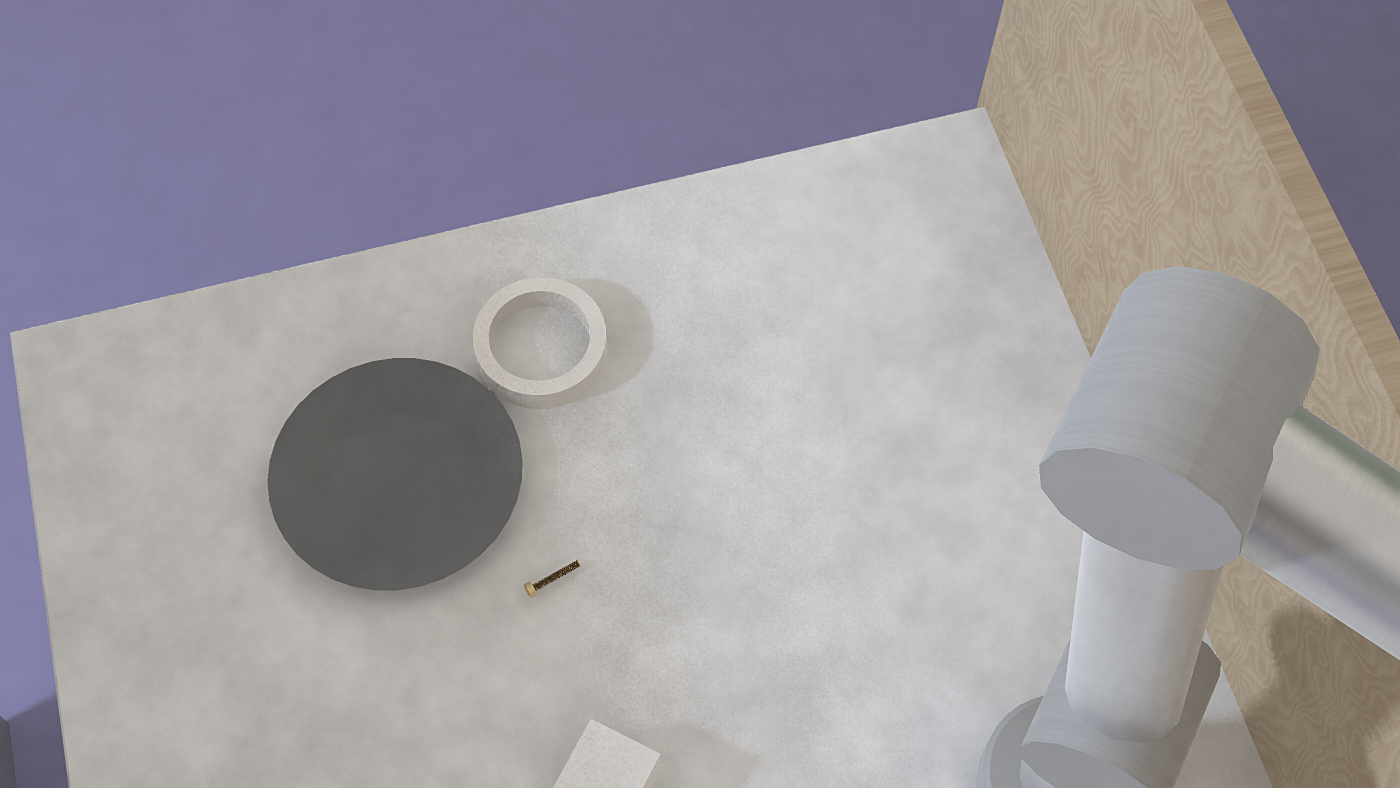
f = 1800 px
Comparing the point at (547, 570) with the point at (1340, 523), the object at greater depth is the point at (547, 570).
The camera is separated from the point at (328, 566) by one hundred twenty-seven centimetres.
The depth of the plate at (395, 474) is one hundred thirty-two centimetres.
Of the bolt at (549, 579) and the point at (12, 205), the more remote from the camera is the point at (12, 205).
In this image, the depth of the point at (742, 493) is roughly one hundred thirty-two centimetres.
Seen from the camera, the point at (483, 127) lies at a depth of two hundred forty-eight centimetres.
Looking through the camera, the point at (538, 291) is about one hundred thirty-six centimetres away.
